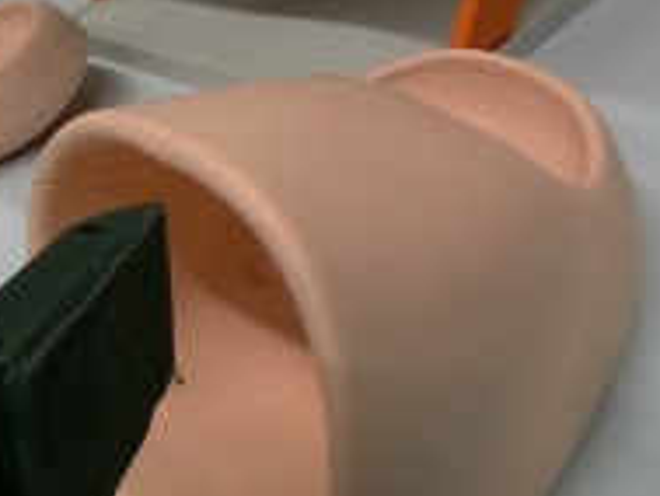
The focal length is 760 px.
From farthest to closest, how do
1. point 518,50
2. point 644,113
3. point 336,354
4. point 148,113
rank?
point 518,50 > point 644,113 > point 148,113 > point 336,354

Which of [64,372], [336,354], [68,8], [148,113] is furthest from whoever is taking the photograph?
[68,8]

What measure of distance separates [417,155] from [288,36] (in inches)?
8.11

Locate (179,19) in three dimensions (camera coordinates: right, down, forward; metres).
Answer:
(-0.073, -0.113, 0.370)

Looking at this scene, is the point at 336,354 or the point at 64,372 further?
the point at 336,354

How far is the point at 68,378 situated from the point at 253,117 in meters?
0.070

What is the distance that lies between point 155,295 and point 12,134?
0.237 m

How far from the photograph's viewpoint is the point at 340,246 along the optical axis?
0.115 meters

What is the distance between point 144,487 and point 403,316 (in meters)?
0.083

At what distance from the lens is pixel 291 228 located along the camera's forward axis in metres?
0.111

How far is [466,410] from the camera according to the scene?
0.121m

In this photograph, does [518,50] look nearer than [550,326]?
No

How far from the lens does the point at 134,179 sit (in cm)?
15.9

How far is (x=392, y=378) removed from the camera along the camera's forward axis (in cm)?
11.1

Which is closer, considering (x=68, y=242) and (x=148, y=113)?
(x=68, y=242)

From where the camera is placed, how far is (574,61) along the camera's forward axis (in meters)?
0.284

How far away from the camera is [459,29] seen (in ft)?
0.857

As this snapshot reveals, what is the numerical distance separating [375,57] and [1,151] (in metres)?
0.150

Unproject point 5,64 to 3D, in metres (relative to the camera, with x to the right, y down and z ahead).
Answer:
(-0.123, -0.070, 0.291)

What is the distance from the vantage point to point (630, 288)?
0.548 ft

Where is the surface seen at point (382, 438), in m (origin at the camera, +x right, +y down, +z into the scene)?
(0.008, 0.027, 0.109)

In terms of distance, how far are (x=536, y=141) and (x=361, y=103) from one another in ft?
0.222

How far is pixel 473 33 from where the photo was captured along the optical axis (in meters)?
0.261
